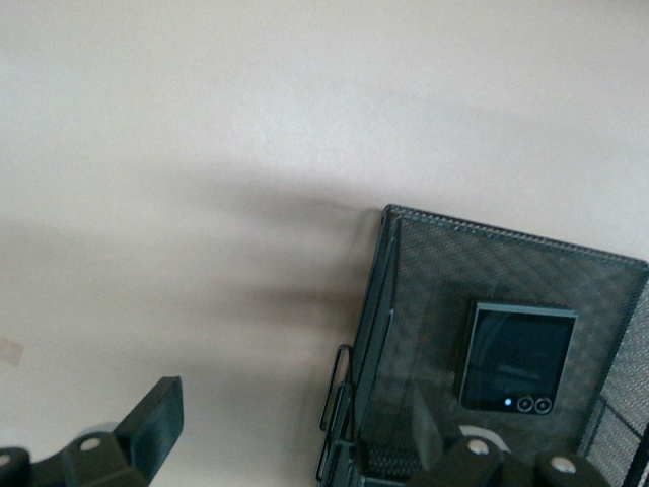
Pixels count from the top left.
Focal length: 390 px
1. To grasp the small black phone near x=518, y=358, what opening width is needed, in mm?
73 mm
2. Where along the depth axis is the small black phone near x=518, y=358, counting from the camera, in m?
0.278 m
